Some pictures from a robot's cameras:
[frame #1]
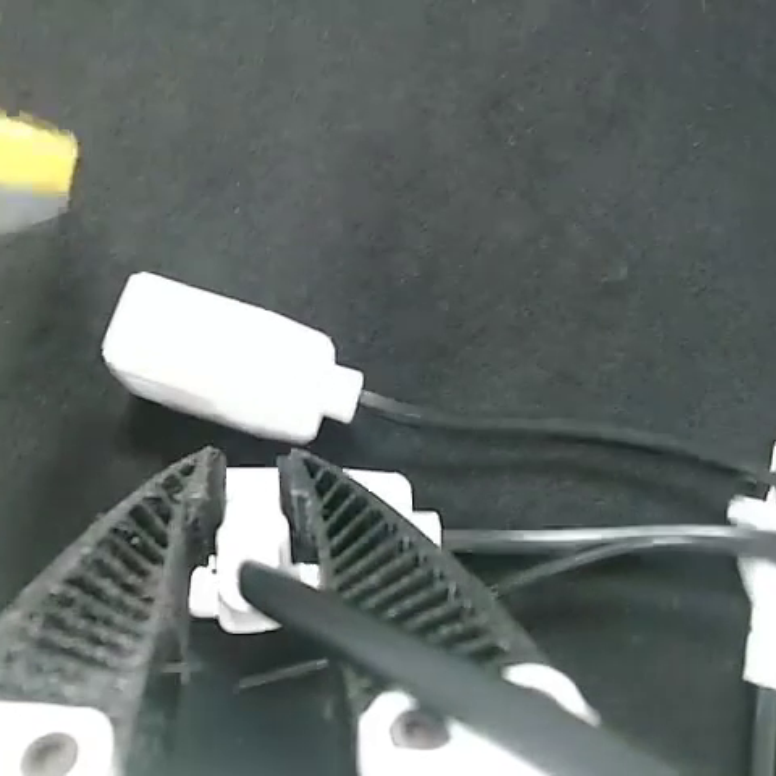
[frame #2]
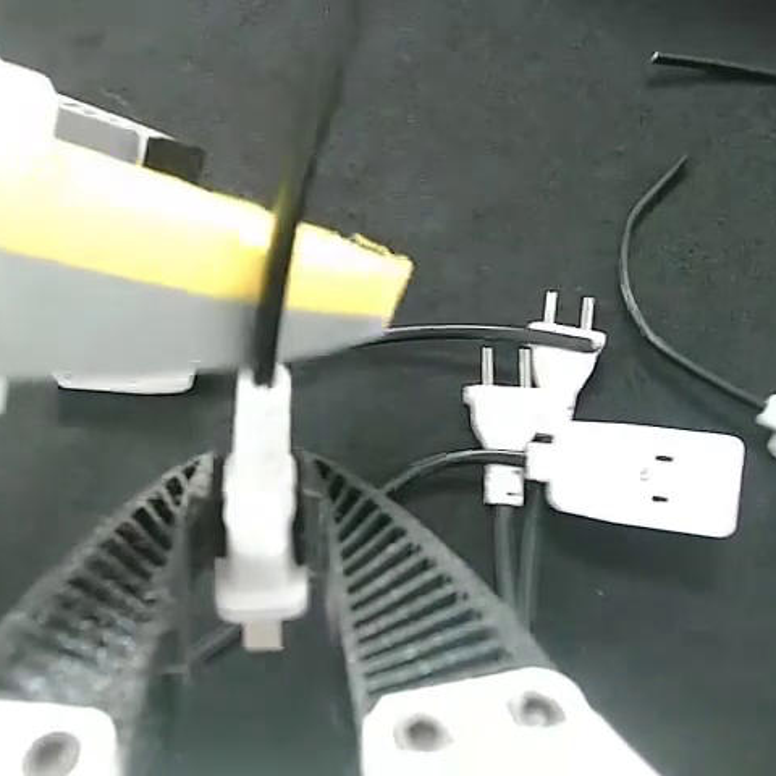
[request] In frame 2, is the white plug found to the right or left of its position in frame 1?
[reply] Right
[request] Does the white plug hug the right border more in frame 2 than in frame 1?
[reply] Yes
